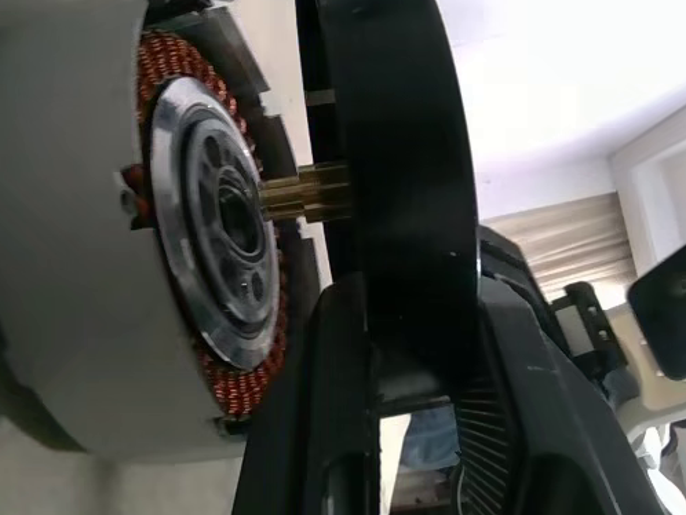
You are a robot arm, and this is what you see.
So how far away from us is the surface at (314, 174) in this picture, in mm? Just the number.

87

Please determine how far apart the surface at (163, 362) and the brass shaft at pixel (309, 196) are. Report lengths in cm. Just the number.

3.3

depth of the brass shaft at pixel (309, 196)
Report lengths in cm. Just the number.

8.6

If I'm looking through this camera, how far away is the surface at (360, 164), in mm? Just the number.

65

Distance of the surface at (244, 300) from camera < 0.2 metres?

yes

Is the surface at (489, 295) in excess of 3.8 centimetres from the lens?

yes

